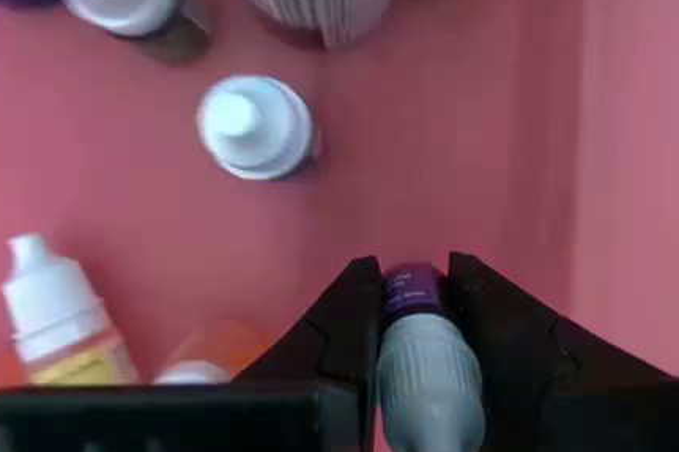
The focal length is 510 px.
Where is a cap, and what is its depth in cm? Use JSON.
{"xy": [52, 303], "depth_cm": 11.4}
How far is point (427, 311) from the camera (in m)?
0.083
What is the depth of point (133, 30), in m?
0.107
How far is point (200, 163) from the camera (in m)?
0.131
